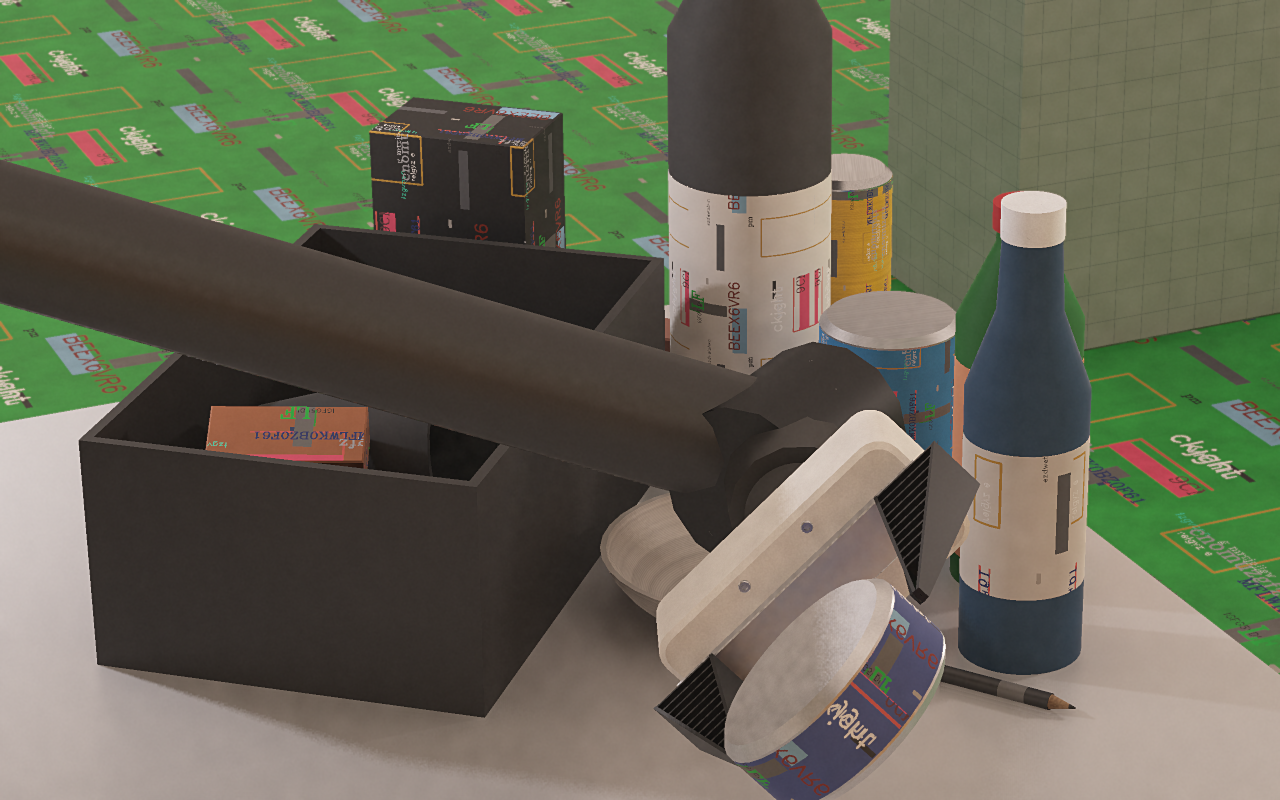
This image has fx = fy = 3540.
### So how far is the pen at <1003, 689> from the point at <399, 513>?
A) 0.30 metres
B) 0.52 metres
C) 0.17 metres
A

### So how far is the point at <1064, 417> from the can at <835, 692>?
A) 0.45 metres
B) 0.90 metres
A

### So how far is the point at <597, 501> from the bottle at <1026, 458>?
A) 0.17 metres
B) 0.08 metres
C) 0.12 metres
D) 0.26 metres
D

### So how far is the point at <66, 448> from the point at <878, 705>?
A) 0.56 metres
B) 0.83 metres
B

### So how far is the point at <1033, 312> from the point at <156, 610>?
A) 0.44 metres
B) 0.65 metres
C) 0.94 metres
A

